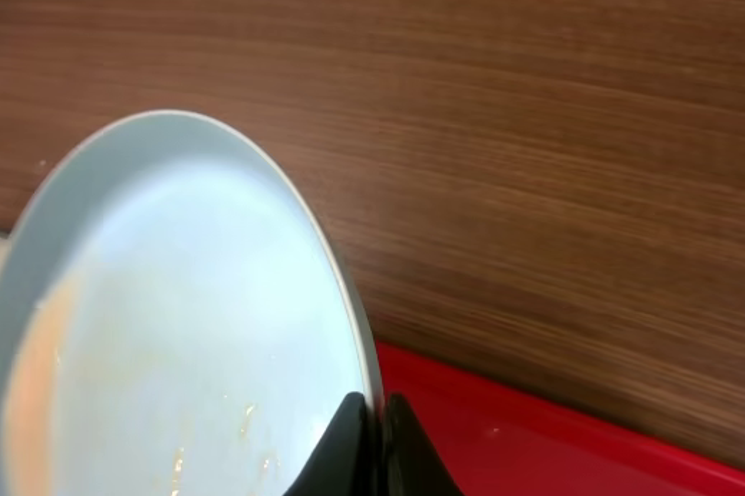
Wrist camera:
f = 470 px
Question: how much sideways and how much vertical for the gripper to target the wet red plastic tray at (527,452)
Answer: 7.0 cm to the right and 10.5 cm down.

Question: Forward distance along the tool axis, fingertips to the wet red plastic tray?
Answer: 8.3 cm.

